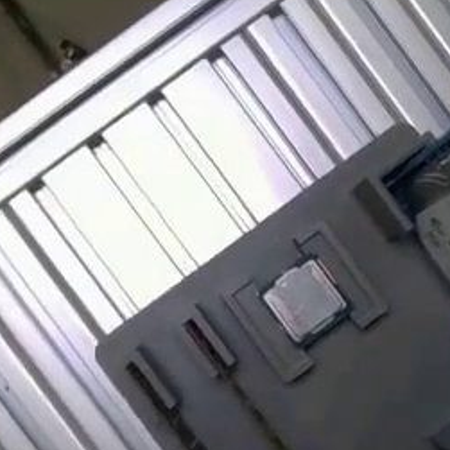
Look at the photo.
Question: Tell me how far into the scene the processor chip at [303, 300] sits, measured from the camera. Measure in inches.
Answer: The processor chip at [303, 300] sits about 14.1 in away.

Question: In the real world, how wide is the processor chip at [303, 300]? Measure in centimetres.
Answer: 3.4 cm

